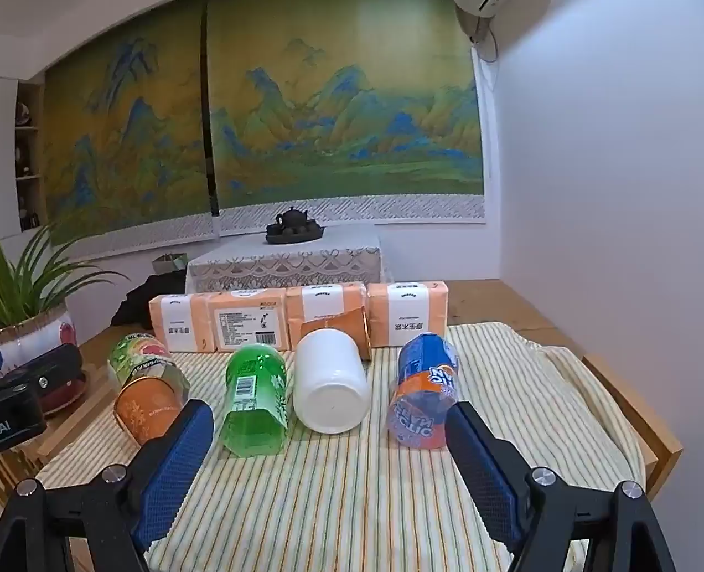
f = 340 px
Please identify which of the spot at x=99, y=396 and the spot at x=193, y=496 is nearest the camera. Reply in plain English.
The spot at x=193, y=496.
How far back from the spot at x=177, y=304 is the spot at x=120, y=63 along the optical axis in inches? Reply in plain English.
Close to 40.1 in.
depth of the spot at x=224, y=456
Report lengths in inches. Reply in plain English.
Around 10.9 in.
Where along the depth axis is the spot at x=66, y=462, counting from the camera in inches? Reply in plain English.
The spot at x=66, y=462 sits about 9.1 in away.
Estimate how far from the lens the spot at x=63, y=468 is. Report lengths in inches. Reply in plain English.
The depth is 8.7 in.
